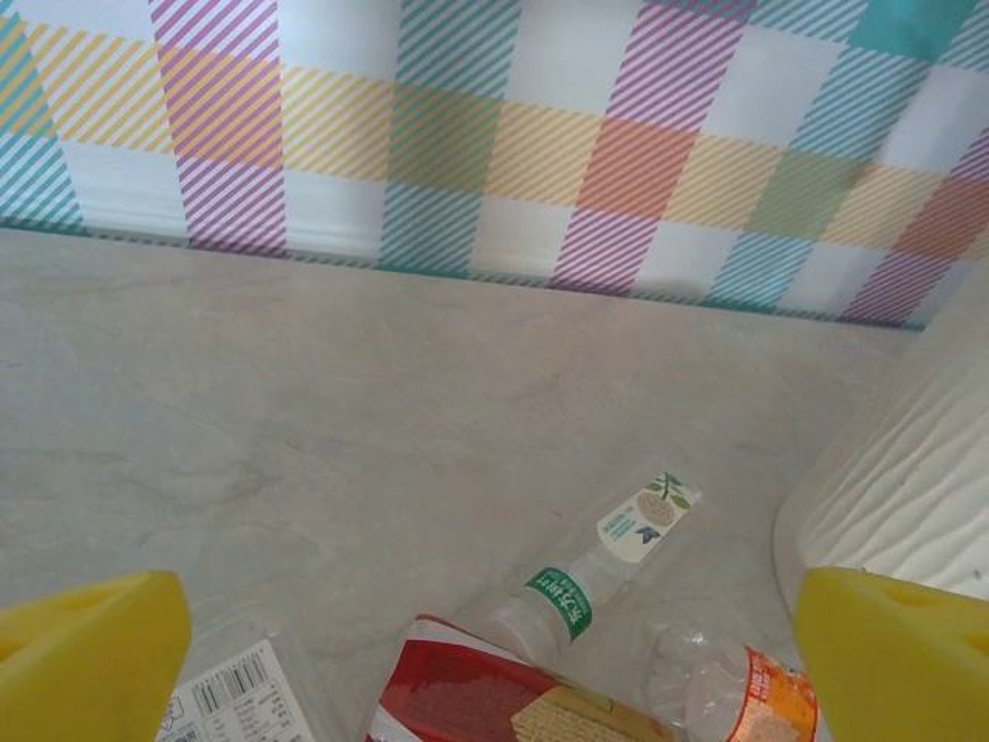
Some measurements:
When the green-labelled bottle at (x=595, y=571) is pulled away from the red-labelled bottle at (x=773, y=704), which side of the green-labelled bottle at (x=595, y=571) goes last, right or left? right
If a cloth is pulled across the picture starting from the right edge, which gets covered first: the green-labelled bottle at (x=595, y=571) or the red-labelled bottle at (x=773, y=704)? the red-labelled bottle
